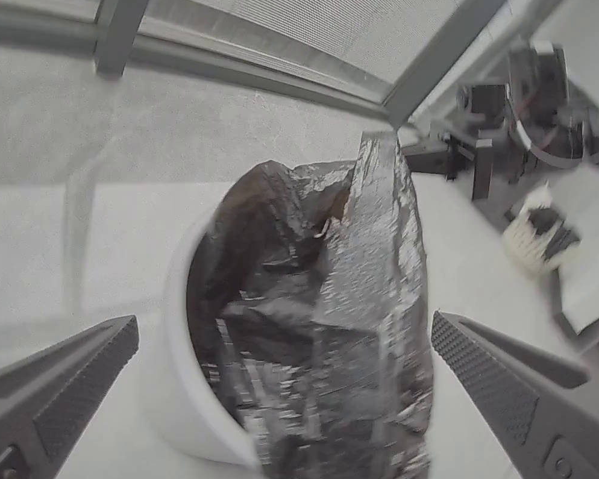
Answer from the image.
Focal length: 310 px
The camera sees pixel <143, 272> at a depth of 40.9 centimetres.
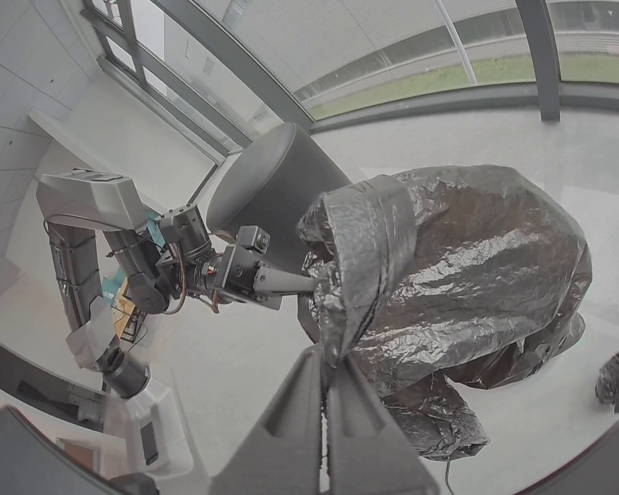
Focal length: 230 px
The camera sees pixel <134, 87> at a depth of 237.7 centimetres.
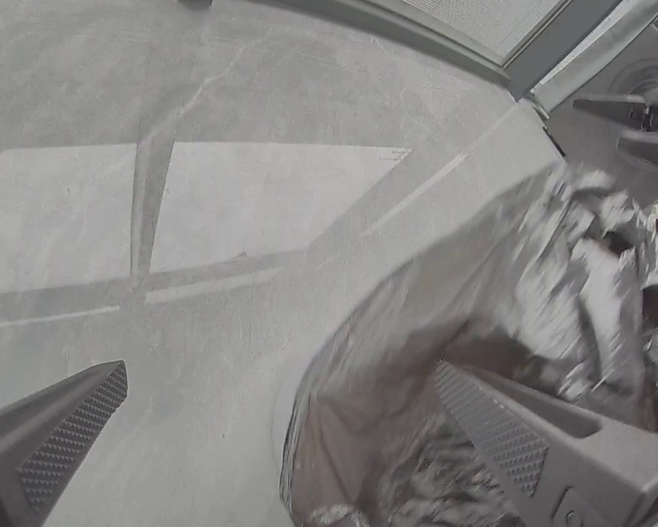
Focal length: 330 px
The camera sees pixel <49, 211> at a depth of 21.6 centimetres.
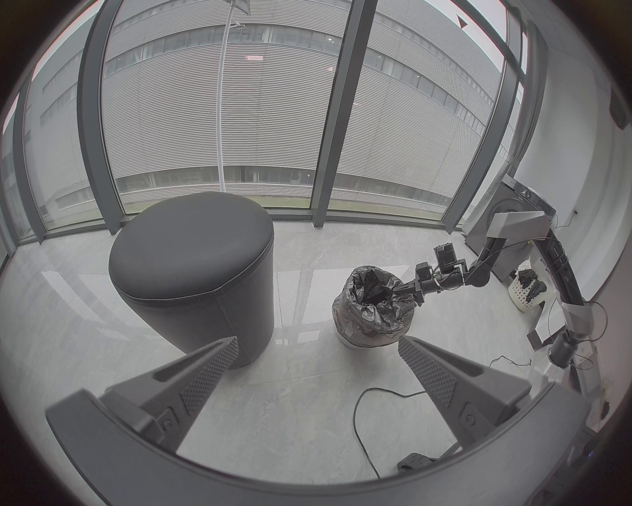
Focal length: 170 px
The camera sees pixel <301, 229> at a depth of 108.4 centimetres.
